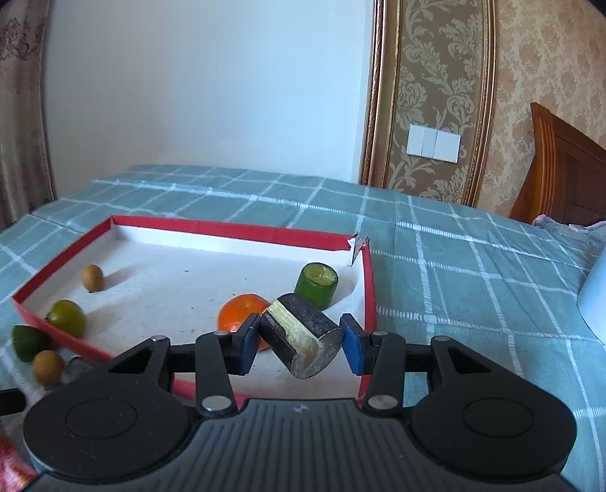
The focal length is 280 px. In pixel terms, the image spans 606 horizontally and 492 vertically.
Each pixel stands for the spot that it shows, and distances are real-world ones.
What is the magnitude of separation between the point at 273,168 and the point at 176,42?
0.543 metres

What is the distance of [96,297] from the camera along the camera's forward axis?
0.225 meters

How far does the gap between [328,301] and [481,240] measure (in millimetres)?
315

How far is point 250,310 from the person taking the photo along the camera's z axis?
0.190 m

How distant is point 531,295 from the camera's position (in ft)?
0.889

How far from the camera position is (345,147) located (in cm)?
82.1

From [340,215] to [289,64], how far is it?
56.8 centimetres

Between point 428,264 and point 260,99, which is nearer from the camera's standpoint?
point 428,264

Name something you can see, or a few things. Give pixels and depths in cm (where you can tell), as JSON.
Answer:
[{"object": "white jug", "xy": [593, 299]}, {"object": "dark cut cylinder", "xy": [301, 341], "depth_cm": 11.7}]

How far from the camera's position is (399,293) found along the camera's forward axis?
27.2 centimetres

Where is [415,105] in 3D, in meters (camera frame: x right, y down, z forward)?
(0.322, -0.409, 0.670)

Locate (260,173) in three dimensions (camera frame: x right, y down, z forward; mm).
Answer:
(-89, -171, 603)

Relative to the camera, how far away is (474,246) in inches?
14.59

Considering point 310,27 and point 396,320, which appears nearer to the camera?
point 396,320

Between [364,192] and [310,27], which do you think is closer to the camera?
[364,192]

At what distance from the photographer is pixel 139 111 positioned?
0.751 meters

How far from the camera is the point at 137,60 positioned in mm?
660

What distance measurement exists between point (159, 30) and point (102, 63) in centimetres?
24.9
